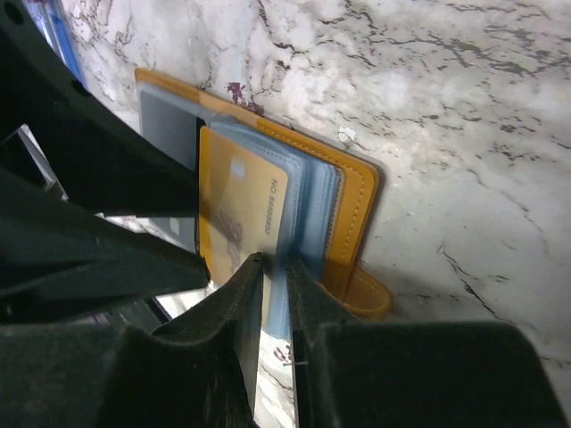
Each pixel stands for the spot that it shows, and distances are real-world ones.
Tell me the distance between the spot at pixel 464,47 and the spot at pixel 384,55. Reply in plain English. The estimated distance from the spot at pixel 384,55 to the spot at pixel 464,47 is 1 inch.
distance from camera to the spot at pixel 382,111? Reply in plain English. From the lens, the spot at pixel 382,111 is about 4 inches away.
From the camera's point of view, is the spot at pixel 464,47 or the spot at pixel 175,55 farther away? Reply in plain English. As for the spot at pixel 175,55 and the spot at pixel 464,47, the farther away is the spot at pixel 175,55.
